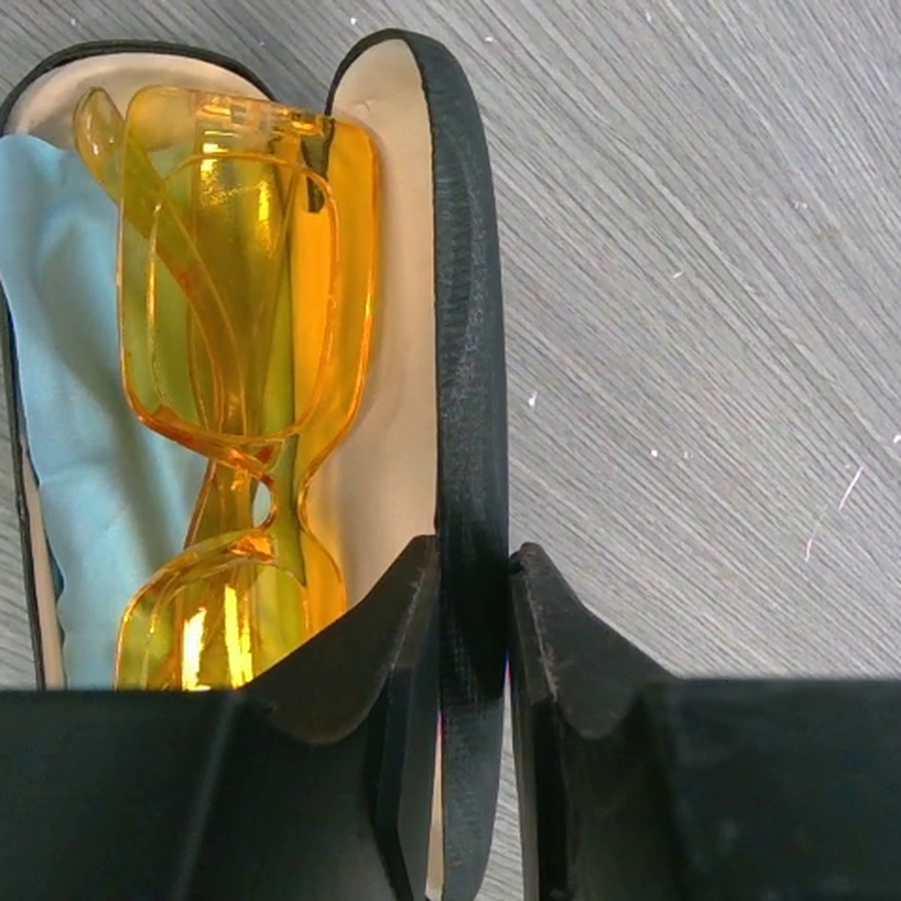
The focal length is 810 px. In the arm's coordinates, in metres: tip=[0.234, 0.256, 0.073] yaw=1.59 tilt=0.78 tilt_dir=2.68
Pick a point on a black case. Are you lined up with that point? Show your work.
Black case: at (468, 282)
Going straight down, the gripper lands at: (373, 489)
Gap right in the image ≈ -0.009 m (as if seen from straight overhead; perspective puts the point's pixel right of the landing spot)
Gap up in the image ≈ 0.049 m
Image right, in the arm's axes = (cos(yaw), sin(yaw)) = (cos(1.59), sin(1.59)) = (-0.019, 1.000)
Image up, in the arm's axes = (-sin(yaw), cos(yaw)) = (-1.000, -0.019)
Move = gap right · image right + gap up · image up = -0.009 · (-0.019, 1.000) + 0.049 · (-1.000, -0.019) = (-0.049, -0.010) m
Target = tip + move = (0.234, 0.256) + (-0.049, -0.010) = (0.185, 0.246) m
Length of the move = √((-0.049)² + (-0.010)²) = 0.050 m
Lined up (within 0.02 m)? 0.050 ≥ 0.02, so no
